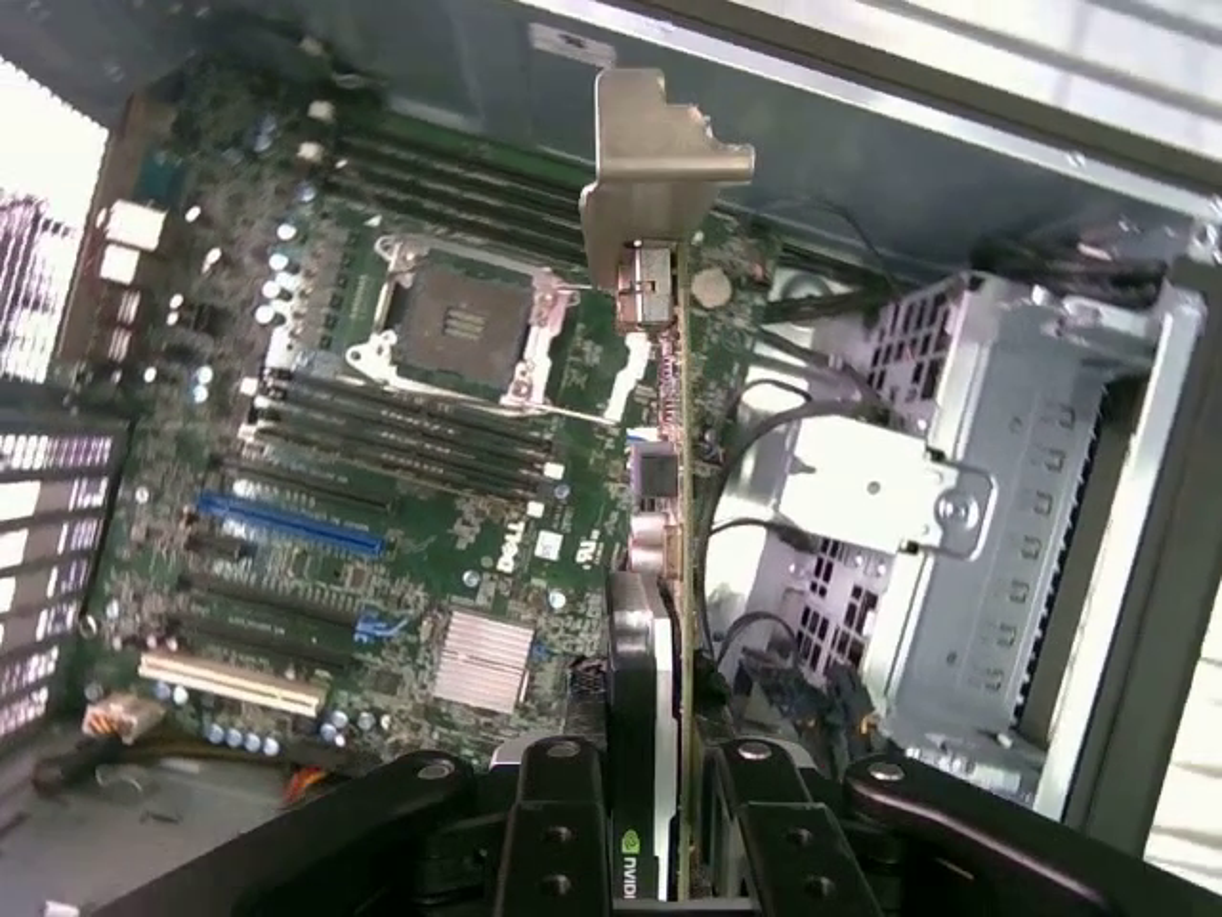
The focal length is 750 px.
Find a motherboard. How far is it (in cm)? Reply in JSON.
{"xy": [388, 400], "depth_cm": 37.0}
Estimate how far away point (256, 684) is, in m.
0.359
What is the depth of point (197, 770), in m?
0.354
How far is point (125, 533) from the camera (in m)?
0.366
